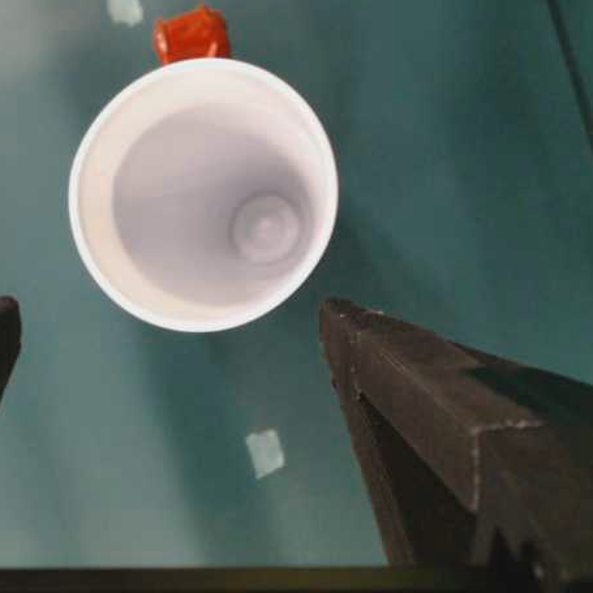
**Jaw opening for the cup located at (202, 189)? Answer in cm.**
7.7 centimeters

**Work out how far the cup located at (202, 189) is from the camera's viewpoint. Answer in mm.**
287 millimeters

